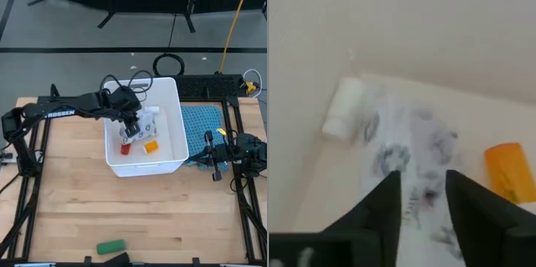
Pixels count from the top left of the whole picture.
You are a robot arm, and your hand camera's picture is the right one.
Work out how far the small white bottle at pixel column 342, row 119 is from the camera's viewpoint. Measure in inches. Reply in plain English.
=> The distance from the camera to the small white bottle at pixel column 342, row 119 comes out to 10.6 in.
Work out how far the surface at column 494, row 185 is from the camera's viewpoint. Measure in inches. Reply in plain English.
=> The distance from the camera to the surface at column 494, row 185 comes out to 9.6 in.
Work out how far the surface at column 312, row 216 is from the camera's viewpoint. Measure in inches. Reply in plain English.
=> The distance from the camera to the surface at column 312, row 216 comes out to 10.0 in.
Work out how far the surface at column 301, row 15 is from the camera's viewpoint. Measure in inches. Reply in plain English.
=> The distance from the camera to the surface at column 301, row 15 comes out to 7.8 in.
